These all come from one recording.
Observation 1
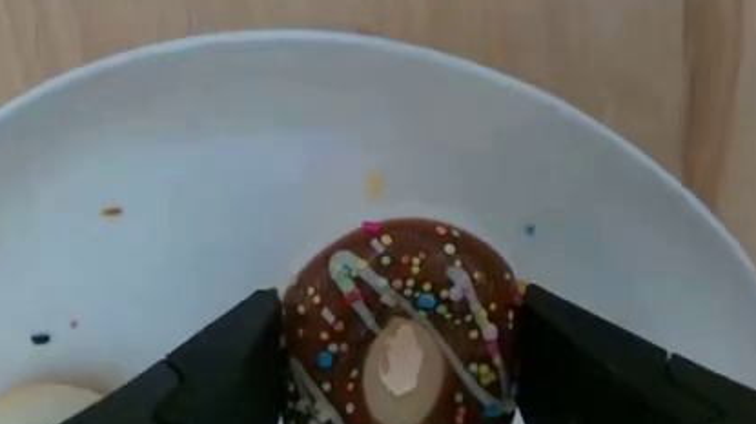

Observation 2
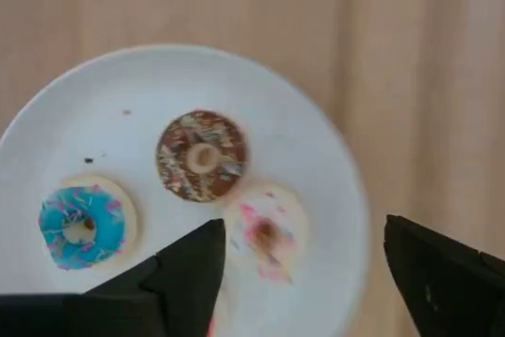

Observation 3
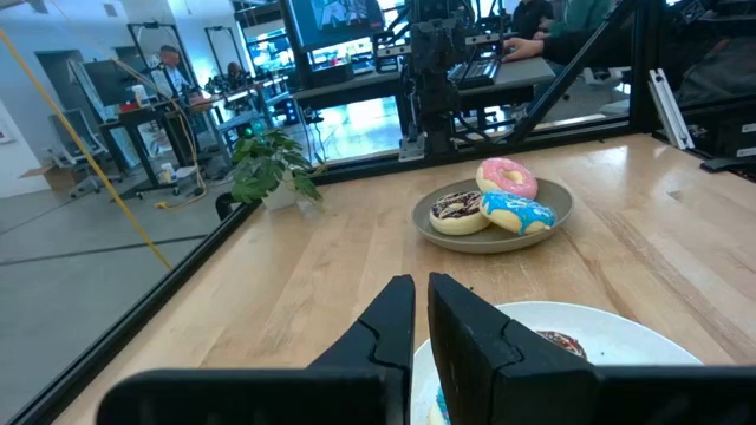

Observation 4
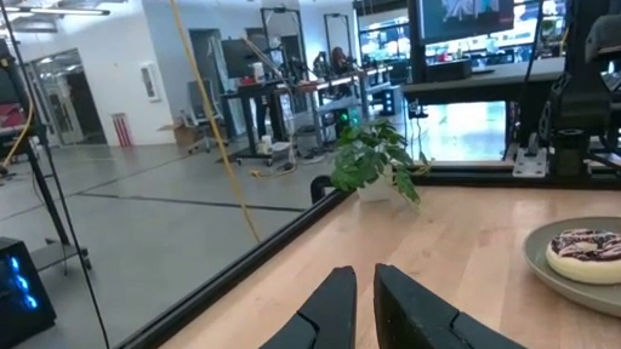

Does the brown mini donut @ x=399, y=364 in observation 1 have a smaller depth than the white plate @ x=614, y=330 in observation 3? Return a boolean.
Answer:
True
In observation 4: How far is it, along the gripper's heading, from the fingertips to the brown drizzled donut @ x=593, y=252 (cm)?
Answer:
25.6 centimeters
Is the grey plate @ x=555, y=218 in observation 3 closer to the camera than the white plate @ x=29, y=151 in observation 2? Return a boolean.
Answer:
False
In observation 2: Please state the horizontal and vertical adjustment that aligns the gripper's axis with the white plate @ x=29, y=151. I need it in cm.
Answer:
14.1 centimeters to the left, 1.1 centimeters up
